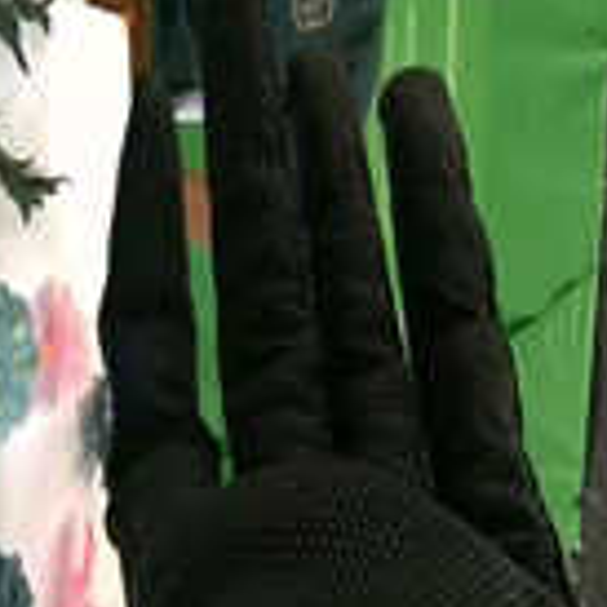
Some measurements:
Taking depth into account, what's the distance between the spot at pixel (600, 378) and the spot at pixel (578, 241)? ~1.54 m
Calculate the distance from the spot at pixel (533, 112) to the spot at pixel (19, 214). ~1.49 m
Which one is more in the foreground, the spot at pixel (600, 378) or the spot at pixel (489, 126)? the spot at pixel (489, 126)
